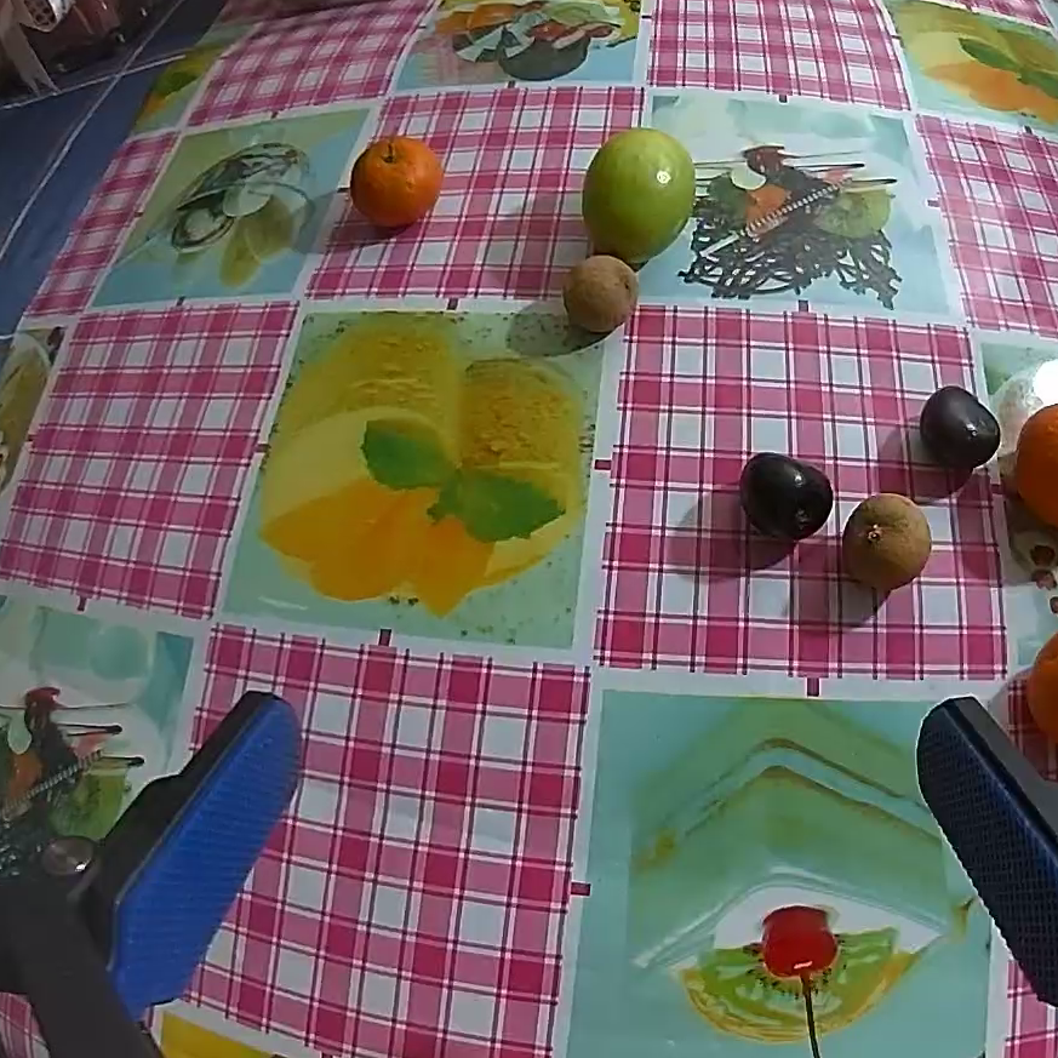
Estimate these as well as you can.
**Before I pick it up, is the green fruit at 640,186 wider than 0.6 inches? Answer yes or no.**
Yes

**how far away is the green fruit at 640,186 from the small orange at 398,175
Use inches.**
Roughly 3.7 inches

